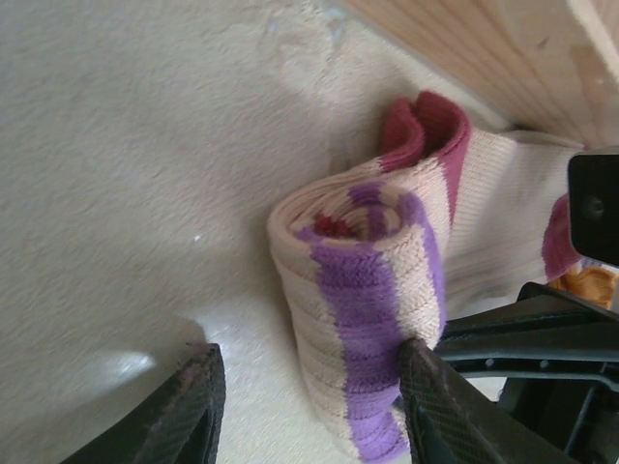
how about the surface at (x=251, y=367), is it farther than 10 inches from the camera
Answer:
No
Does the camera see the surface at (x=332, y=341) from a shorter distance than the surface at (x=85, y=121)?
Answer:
No
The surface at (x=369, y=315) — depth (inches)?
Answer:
3.5 inches
